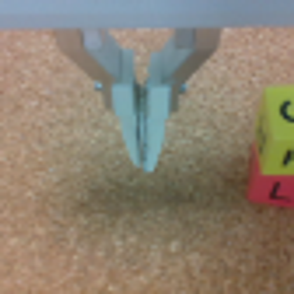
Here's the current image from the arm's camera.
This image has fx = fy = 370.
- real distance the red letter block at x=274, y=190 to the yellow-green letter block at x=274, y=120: 53 mm
